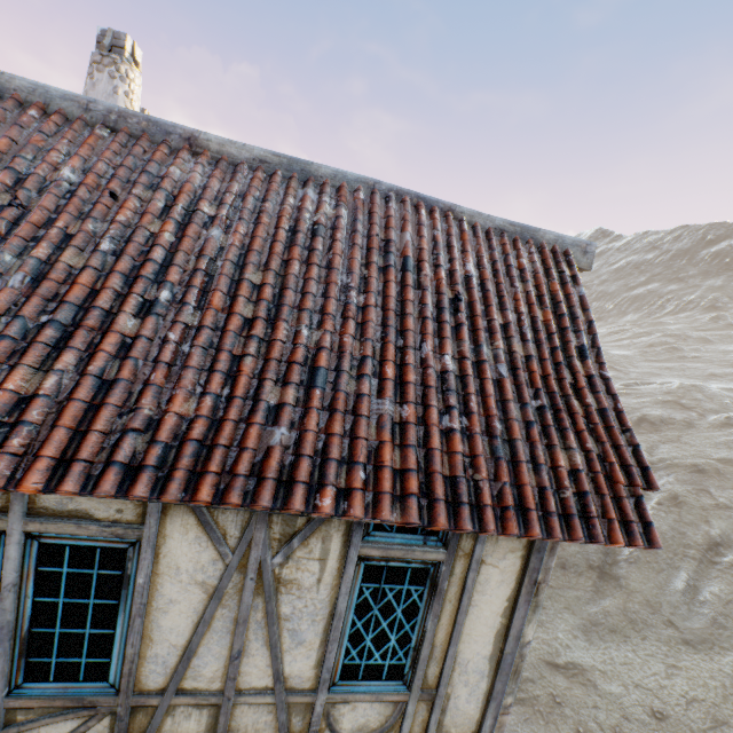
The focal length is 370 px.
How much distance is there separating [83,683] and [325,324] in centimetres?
344

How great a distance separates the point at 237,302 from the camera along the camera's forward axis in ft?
10.7

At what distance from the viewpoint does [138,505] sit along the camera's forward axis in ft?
8.94

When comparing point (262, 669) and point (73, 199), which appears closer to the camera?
point (262, 669)

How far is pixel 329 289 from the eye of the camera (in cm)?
364

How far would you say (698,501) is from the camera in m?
22.0

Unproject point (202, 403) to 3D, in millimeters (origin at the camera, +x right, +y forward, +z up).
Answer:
(-1216, 2711, -275)

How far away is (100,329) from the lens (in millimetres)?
2842

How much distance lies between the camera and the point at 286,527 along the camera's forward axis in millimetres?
2973

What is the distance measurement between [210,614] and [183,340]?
2.21 meters

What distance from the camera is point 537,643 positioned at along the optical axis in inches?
639

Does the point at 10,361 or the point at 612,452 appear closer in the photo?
the point at 10,361

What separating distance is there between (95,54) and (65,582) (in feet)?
24.9

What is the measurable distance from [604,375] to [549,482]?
5.47ft

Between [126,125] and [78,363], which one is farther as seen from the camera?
[126,125]

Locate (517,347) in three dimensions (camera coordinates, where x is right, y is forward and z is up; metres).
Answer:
(1.62, 3.94, 0.20)

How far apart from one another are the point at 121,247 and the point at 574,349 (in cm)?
472

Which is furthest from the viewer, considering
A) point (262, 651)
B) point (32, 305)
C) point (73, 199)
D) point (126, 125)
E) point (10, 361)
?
point (126, 125)

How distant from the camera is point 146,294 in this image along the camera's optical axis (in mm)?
3105

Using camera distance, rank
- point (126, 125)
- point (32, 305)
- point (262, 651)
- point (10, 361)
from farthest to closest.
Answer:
point (126, 125) > point (262, 651) > point (32, 305) > point (10, 361)

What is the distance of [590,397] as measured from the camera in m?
3.89

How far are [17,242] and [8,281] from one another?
1.32 feet

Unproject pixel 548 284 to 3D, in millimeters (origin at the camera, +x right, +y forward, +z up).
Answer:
(2351, 4746, 1060)
